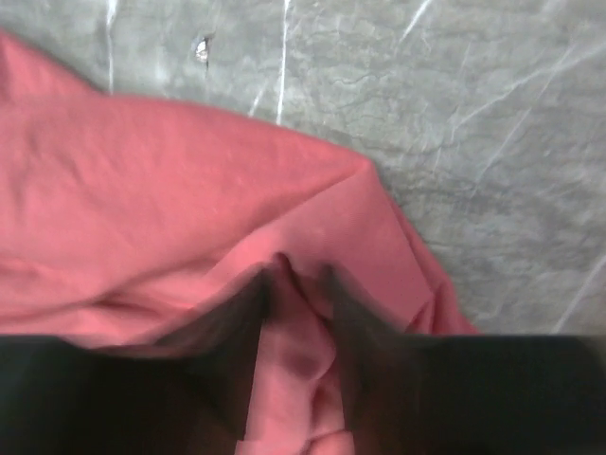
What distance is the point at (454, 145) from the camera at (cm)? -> 19.3 centimeters
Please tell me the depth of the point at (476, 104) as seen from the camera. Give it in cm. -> 19.0 centimeters
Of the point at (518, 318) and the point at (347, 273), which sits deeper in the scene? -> The point at (518, 318)
